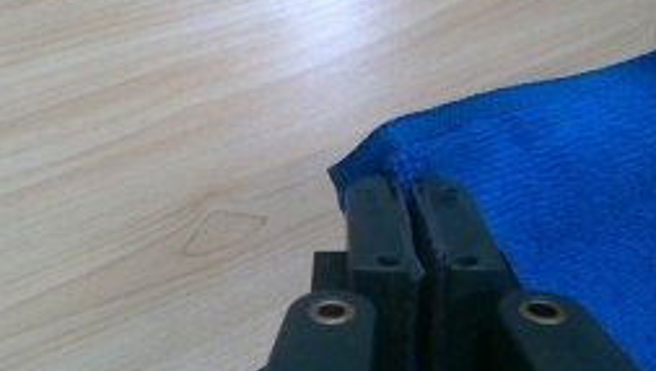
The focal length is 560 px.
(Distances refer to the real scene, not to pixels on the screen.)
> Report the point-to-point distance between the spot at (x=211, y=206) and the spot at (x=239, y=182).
0.6 in
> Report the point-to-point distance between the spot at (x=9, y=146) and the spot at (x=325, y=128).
4.8 in
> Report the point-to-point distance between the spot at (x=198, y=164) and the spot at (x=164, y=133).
0.8 in
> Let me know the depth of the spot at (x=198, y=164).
8.5 in
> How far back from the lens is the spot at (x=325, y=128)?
9.2 in
